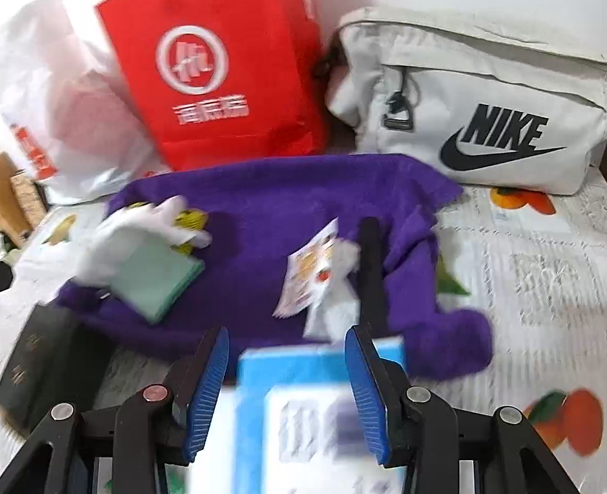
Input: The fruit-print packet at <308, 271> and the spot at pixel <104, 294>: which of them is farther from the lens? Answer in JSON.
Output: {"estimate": "spot at pixel <104, 294>"}
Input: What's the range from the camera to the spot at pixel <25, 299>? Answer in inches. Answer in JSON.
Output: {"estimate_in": 12.3}
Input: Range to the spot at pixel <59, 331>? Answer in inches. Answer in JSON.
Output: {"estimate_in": 7.6}
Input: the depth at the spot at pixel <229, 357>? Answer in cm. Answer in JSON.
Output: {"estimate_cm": 19.8}
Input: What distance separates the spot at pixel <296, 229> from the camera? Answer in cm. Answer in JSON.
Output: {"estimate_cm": 30.5}
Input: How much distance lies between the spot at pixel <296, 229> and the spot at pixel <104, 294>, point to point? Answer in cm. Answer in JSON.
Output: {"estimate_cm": 20.9}
